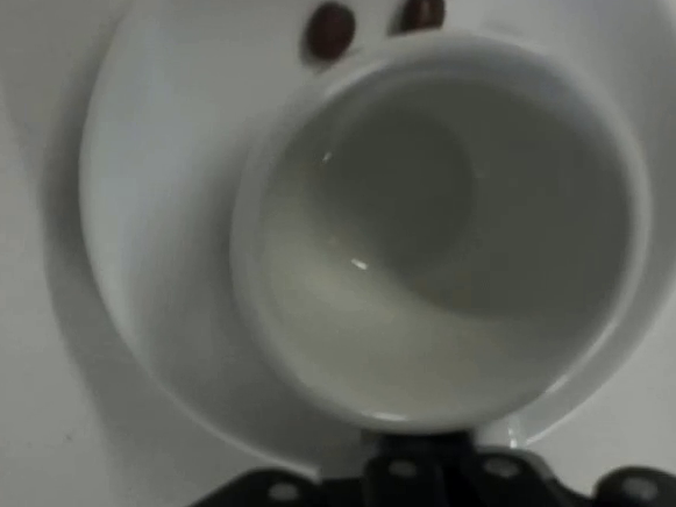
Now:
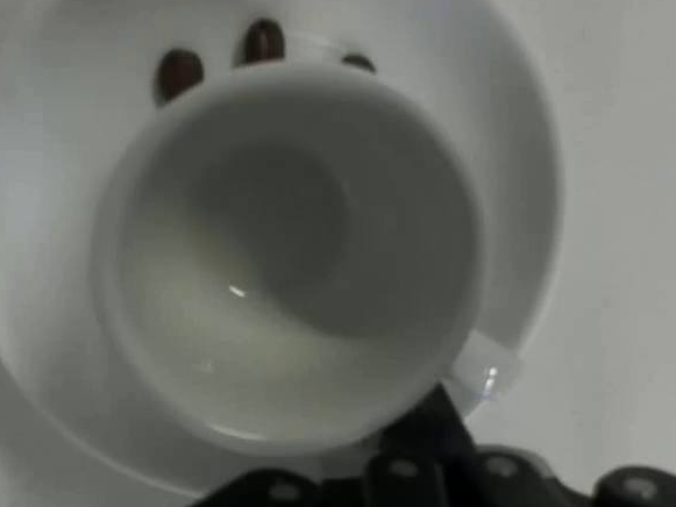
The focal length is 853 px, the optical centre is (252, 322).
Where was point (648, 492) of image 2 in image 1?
on the gripper
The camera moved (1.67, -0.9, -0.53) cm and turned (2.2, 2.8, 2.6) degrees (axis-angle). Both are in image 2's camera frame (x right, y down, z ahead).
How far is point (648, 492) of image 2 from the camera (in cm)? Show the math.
Same point in image 1: it moves with the camera, so can't triangulate
Depth by eye ≈ 11.8 cm
